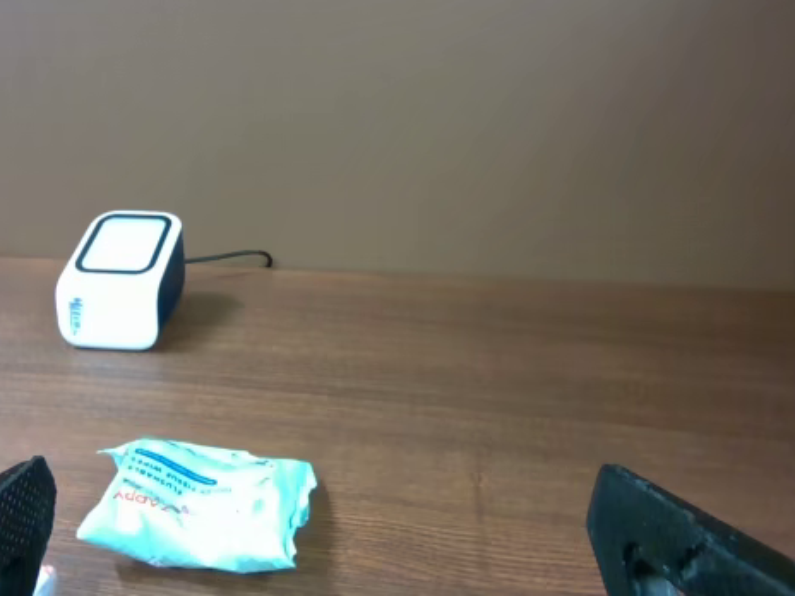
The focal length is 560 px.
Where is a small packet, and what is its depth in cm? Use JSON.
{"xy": [203, 504], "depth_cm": 28.9}
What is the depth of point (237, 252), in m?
0.64
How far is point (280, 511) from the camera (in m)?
0.28
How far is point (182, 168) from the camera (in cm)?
60.4
